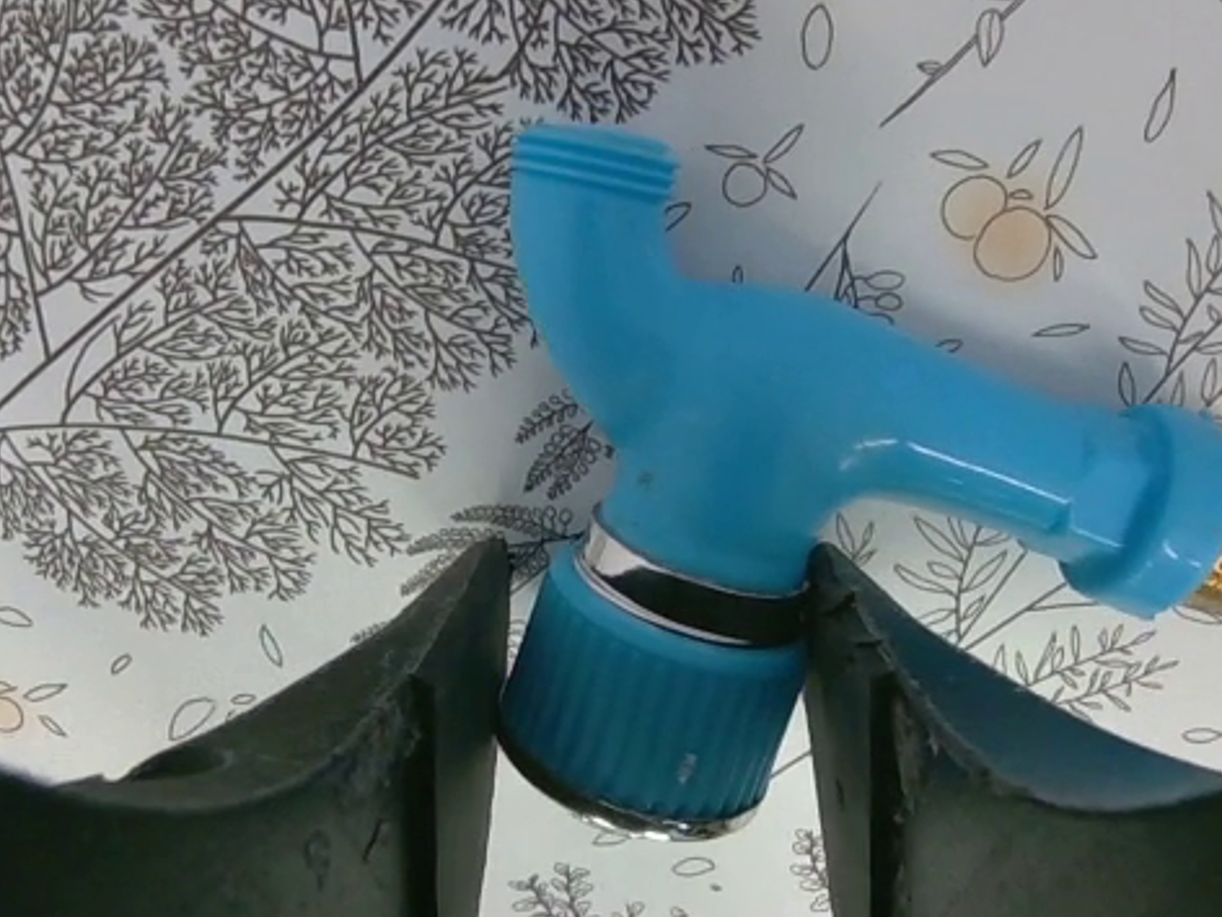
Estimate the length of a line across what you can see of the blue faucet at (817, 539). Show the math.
Real size ~ 6.9 cm
Opposite edges: (669, 836), (917, 340)
Size in pixels = sqrt((917 - 669)**2 + (836 - 340)**2) = 555 px
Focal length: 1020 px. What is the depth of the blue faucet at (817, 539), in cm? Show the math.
Depth = focal length * real size / size in pixels = 1020 * 6.9 / 555 = 12.7 cm
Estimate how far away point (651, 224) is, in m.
0.124
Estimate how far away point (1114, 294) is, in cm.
14.0
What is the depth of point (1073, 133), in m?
0.133
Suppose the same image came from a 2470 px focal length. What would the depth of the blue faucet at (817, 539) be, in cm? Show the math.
Depth = focal length * real size / size in pixels = 2470 * 6.9 / 555 = 30.7 cm
